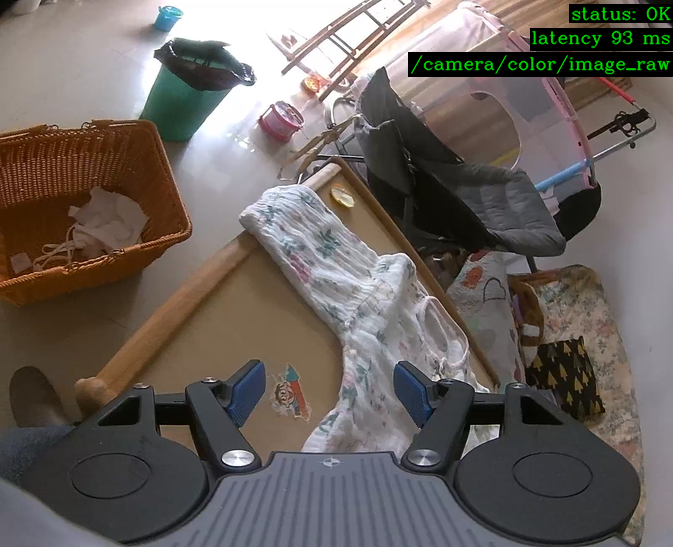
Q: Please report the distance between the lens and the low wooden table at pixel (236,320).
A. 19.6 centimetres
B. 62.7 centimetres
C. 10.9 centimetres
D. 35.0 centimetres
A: A
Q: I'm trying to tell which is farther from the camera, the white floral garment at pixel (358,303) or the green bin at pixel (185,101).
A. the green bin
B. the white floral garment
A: A
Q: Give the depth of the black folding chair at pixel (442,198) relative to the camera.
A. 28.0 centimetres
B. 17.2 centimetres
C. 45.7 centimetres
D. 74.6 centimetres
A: D
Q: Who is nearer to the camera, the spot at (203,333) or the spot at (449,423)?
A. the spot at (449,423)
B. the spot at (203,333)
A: A
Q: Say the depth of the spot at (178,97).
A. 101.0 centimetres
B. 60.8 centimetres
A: B
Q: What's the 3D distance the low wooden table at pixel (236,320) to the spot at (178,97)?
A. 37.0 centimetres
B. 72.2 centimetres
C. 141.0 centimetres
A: B
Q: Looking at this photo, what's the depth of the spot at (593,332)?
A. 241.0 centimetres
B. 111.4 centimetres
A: B
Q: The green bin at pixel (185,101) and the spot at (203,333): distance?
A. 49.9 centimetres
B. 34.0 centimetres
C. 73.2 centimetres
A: C
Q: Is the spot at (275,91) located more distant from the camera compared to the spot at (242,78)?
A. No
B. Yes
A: B
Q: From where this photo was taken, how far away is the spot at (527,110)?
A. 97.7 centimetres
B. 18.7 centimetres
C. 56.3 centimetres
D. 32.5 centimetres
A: A
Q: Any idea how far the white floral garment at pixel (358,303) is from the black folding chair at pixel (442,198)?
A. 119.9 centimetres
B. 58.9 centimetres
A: B
